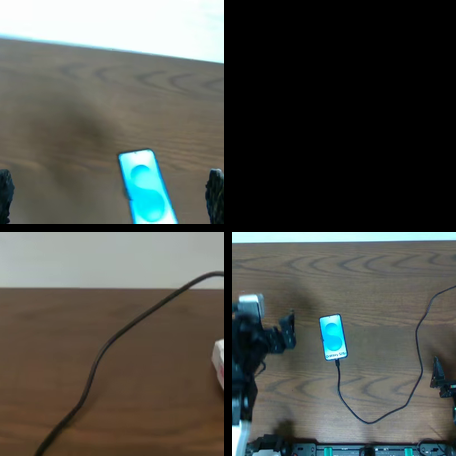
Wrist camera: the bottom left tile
Checking the spot at x=72, y=439 against the spot at x=210, y=389, the one with less depth is the spot at x=72, y=439.
From where the picture was taken, the spot at x=136, y=355 is about 442 millimetres away.
When the spot at x=97, y=326 and the spot at x=83, y=425 are compared by distance to the camera, the closer is the spot at x=83, y=425.
From the lens, the spot at x=223, y=440 is about 329 millimetres away.
As far as I can tell, the spot at x=167, y=332 is 488 millimetres from the camera.
